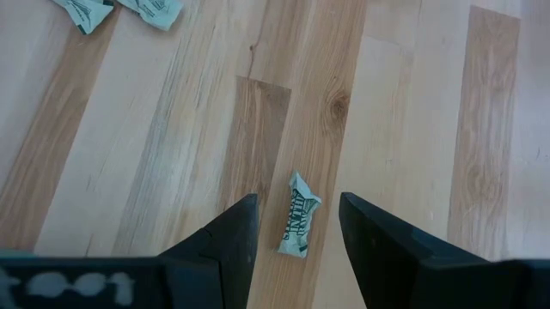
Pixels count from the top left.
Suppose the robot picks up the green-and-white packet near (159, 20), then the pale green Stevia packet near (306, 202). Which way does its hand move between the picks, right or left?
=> Right
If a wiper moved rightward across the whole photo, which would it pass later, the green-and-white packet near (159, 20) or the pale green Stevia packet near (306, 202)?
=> The pale green Stevia packet
